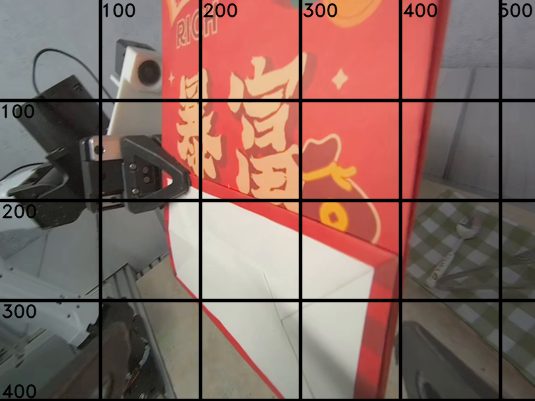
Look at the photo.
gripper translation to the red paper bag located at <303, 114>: Right: 1.5 cm, up: 5.7 cm, forward: 4.9 cm.
